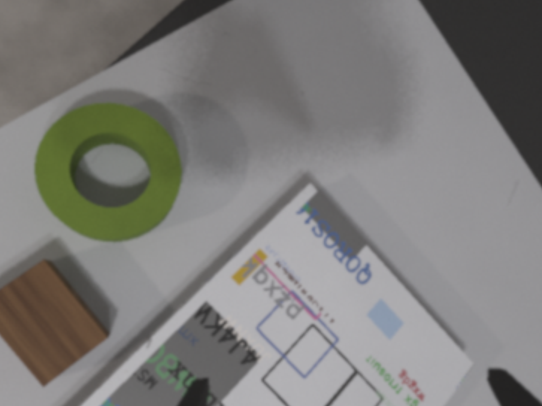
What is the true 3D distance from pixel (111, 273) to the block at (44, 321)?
The distance is about 0.035 m.
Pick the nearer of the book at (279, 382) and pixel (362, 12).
I'd say the book at (279, 382).
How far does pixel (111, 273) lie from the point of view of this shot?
Roughly 0.221 m.
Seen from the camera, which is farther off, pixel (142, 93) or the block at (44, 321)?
Pixel (142, 93) is more distant.
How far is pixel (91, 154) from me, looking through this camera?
It's roughly 0.228 m from the lens.
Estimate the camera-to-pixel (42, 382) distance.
The camera is 0.193 m from pixel (42, 382).
